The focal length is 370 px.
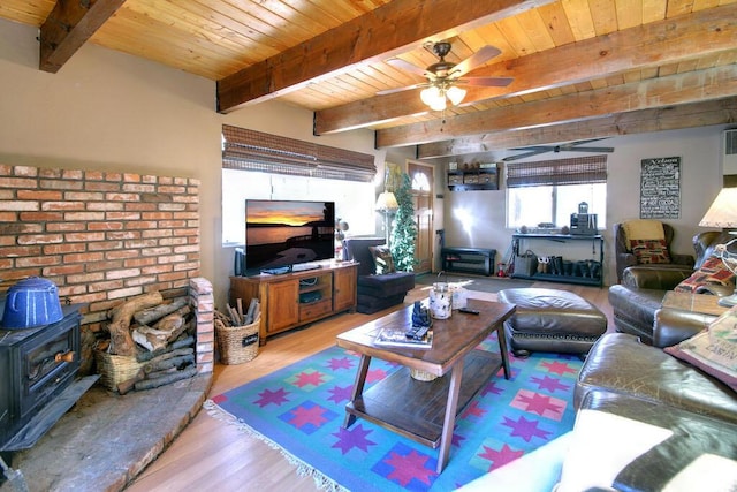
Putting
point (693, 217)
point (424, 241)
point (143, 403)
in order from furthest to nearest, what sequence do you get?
1. point (424, 241)
2. point (693, 217)
3. point (143, 403)

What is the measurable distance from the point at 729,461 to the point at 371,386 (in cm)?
180

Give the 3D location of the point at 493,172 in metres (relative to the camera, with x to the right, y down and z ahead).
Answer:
(2.42, -1.43, 7.08)

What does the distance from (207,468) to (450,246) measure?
6.67m

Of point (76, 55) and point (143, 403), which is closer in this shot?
point (143, 403)

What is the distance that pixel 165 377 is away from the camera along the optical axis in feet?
8.03

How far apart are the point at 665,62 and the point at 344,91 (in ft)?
8.63

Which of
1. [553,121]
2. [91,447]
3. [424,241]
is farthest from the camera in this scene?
[424,241]

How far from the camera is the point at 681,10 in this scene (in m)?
2.38

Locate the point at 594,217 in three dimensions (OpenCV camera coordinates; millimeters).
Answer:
(3759, -478, 6082)

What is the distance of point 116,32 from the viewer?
250 centimetres

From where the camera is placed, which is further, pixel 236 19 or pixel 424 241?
pixel 424 241

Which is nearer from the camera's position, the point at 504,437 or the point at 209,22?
the point at 504,437

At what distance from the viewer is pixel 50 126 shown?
2510mm

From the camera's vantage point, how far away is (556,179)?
21.1 feet

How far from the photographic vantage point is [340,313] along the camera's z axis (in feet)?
14.5

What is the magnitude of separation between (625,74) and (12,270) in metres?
4.99

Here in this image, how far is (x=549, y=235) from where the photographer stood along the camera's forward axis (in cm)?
632

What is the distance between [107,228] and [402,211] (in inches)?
148

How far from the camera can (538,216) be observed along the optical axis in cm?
686

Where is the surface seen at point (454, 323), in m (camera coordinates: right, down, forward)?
(0.54, 0.49, 2.31)

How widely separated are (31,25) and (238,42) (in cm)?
129

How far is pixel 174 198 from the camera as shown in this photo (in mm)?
2934
